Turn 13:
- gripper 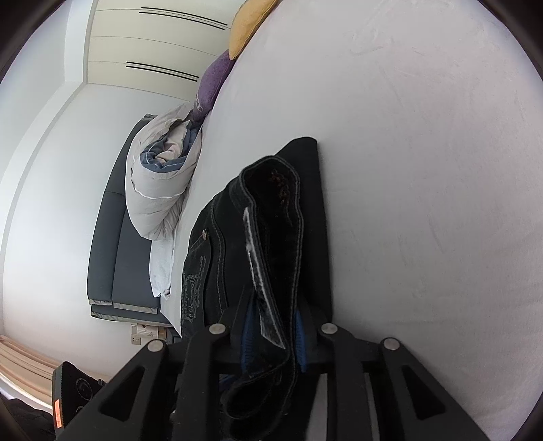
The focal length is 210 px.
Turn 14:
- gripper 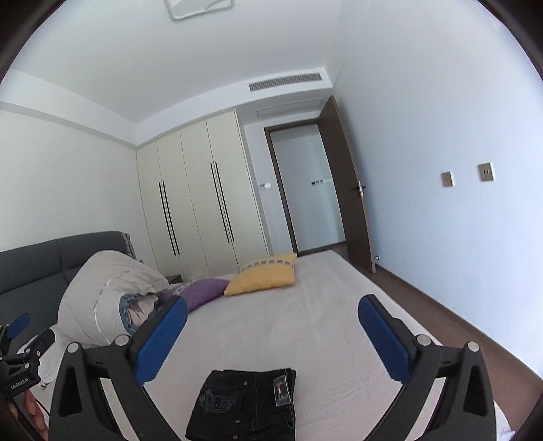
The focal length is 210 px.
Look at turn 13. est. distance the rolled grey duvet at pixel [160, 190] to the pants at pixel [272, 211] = 789 mm.
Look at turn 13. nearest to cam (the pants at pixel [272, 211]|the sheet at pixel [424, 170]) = The sheet.
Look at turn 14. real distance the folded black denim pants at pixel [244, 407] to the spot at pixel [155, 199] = 2495 mm.
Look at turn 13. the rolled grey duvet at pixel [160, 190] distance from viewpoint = 755 mm.
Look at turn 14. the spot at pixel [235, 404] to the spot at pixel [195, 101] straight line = 3000 mm.
